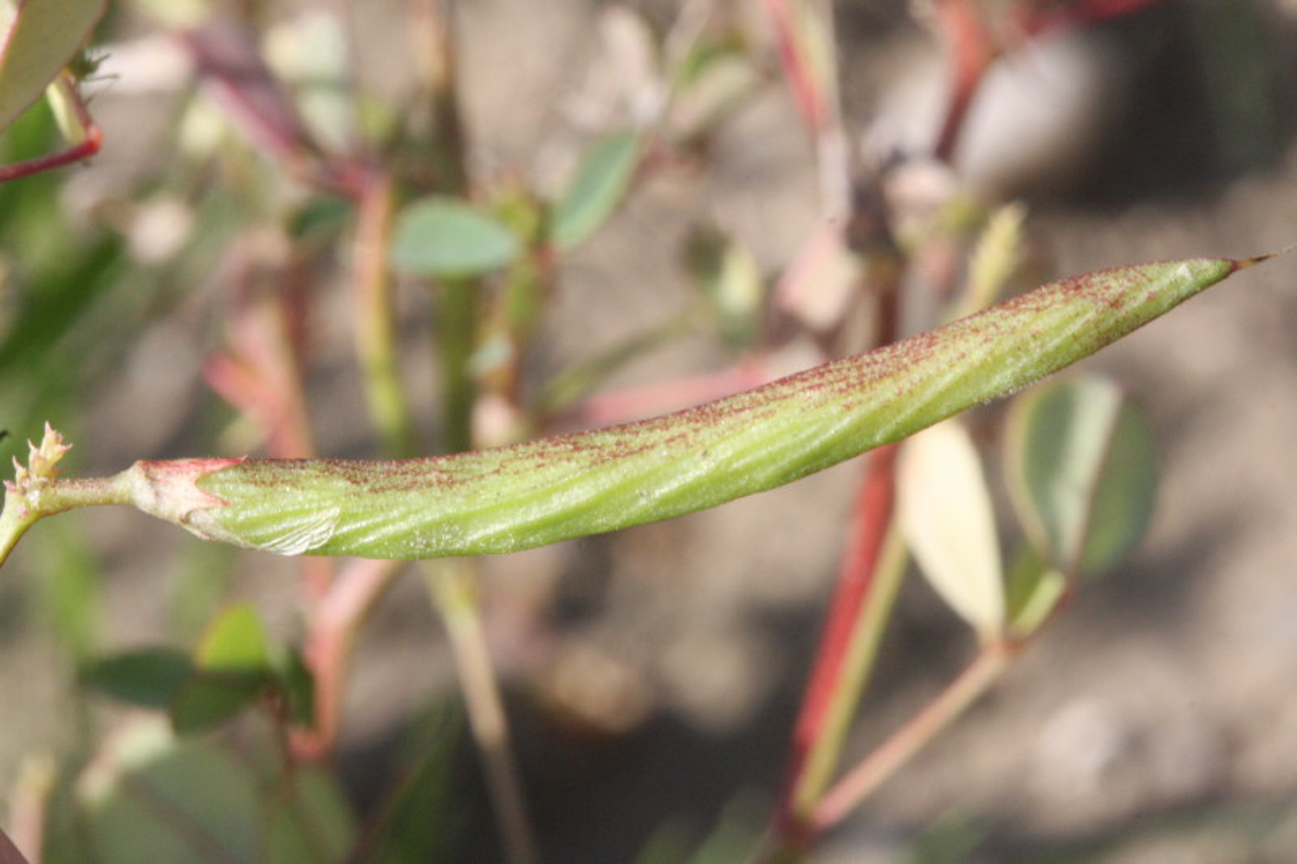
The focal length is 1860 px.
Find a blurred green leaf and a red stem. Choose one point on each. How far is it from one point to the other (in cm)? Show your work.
Blurred green leaf: pixel (952, 524), depth ≈ 4.9 cm
Red stem: pixel (840, 620), depth ≈ 5.3 cm
Difference across the image ≈ 0.4 cm
Depth difference = 5.3 - 4.9 = 0.4 cm
Total distance = √(difference across the image² + depth difference²) = √(0.4² + 0.4²) = 0.6 cm
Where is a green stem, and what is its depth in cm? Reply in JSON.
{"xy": [851, 676], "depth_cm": 5.3}
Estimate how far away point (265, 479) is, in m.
0.035
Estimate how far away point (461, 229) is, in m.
0.053
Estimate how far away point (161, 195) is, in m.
0.068
